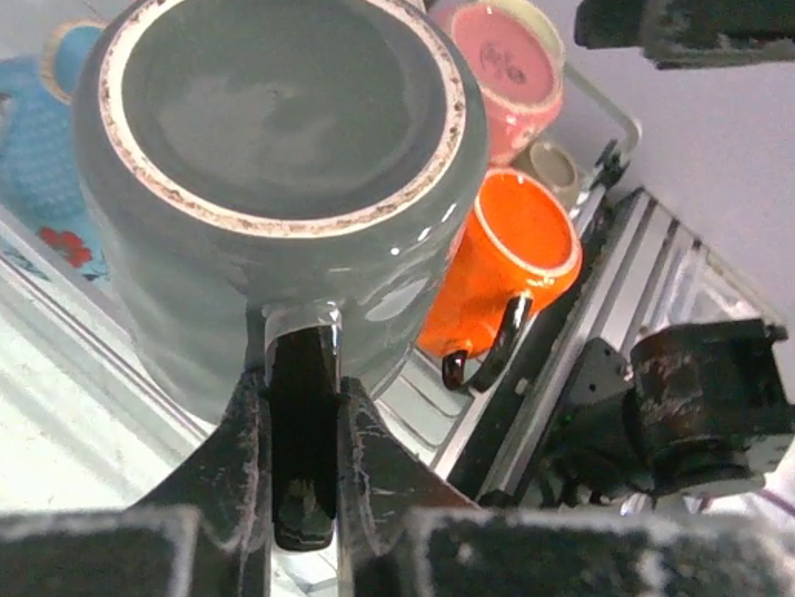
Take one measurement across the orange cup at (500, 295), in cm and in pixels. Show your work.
Physical size ~ 12.1 cm
Edge pixels: (460, 387), (547, 190)
Size in pixels = sqrt((547 - 460)**2 + (387 - 190)**2) = 215 px
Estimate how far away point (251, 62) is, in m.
0.129
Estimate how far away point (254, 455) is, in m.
0.095
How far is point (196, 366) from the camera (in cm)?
13.9
